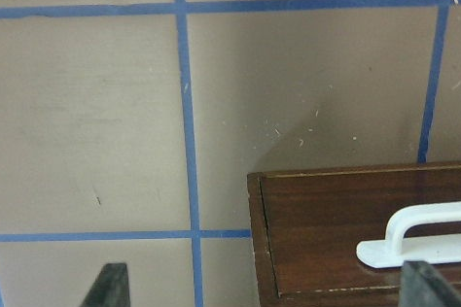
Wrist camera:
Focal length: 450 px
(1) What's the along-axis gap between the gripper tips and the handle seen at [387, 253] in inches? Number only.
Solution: 5.8
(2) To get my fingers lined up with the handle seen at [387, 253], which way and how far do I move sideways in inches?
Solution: right by 3.6
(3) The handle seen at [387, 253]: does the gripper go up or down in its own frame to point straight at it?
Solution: down
